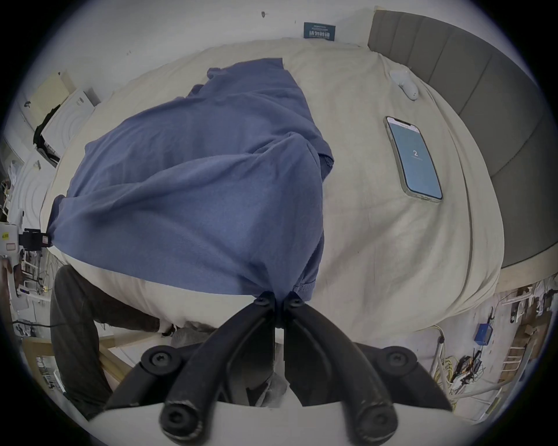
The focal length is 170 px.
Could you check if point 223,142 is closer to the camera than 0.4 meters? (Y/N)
Y
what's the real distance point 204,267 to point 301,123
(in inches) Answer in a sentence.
Measured in 3D, the distance from point 204,267 to point 301,123 is 7.5 inches.
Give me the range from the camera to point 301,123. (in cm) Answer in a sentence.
From the viewpoint of this photo, point 301,123 is 17.2 centimeters away.
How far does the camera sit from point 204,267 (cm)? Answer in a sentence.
Point 204,267 has a depth from the camera of 14.8 centimeters.
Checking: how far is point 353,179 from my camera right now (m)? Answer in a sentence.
The depth of point 353,179 is 0.161 meters.
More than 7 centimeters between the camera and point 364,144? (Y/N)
Y
